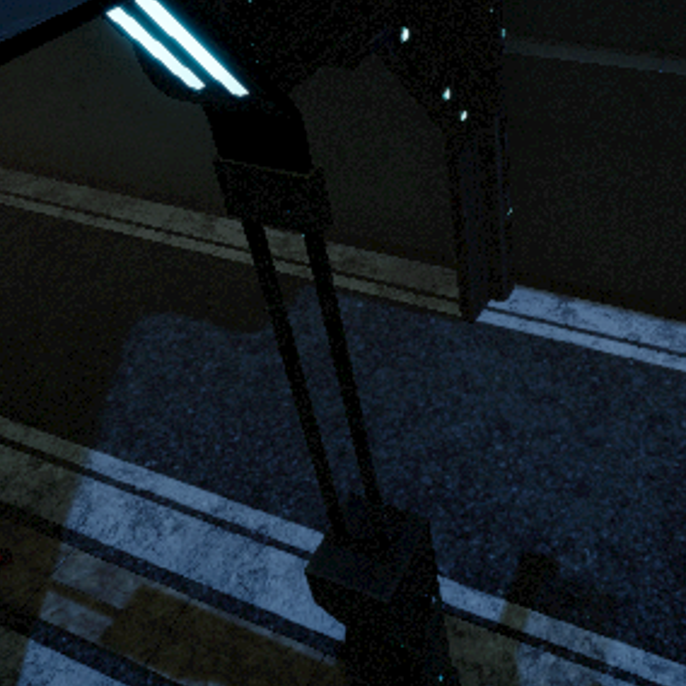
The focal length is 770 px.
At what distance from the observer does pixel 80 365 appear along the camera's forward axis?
30.8 ft

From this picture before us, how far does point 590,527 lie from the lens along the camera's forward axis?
6794mm

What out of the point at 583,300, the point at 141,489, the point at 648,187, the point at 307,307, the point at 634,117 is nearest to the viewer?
the point at 634,117

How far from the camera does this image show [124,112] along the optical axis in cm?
1072

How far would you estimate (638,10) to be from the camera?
19.3 ft

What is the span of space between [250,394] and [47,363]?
2.43 metres

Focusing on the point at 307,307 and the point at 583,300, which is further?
the point at 307,307

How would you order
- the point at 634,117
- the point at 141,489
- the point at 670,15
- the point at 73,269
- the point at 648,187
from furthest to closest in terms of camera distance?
the point at 73,269 → the point at 141,489 → the point at 648,187 → the point at 634,117 → the point at 670,15

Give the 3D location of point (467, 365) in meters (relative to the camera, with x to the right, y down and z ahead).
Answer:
(1.34, 0.23, 8.30)

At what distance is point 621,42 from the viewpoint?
617cm

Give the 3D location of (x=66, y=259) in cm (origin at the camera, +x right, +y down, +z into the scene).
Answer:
(-344, -117, 1085)

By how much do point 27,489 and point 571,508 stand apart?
16.5ft

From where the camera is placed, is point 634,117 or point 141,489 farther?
point 141,489

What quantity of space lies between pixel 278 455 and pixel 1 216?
632cm

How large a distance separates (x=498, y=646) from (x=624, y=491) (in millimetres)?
1695

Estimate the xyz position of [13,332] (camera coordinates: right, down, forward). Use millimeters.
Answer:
(-3655, -246, 10005)

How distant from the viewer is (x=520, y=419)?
770cm

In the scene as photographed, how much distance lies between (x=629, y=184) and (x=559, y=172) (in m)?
0.76

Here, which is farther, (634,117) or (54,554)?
(54,554)

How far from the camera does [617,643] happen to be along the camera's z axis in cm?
614

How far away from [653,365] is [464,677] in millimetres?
3465

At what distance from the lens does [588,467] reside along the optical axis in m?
7.19

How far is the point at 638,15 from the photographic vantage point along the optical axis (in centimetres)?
592
